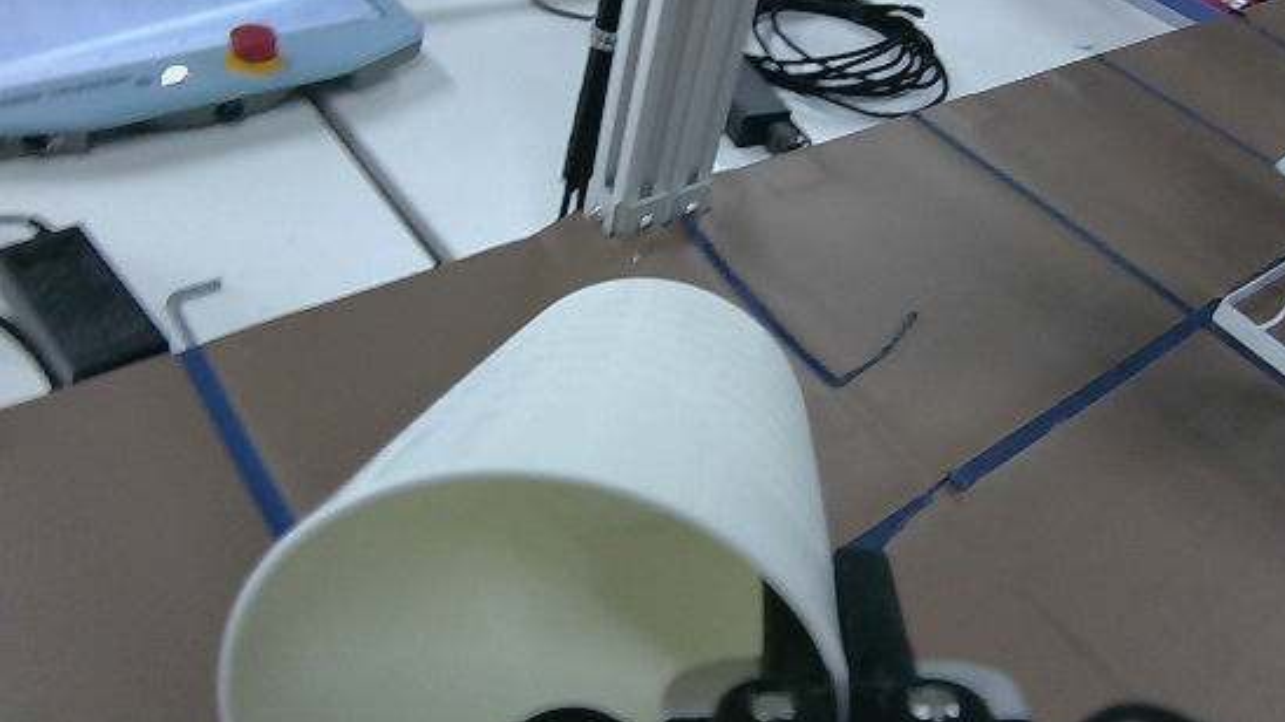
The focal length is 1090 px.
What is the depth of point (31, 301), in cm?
52.6
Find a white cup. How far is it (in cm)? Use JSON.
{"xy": [570, 535], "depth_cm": 19.8}
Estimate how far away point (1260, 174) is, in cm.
81.7
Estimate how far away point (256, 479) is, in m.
0.42
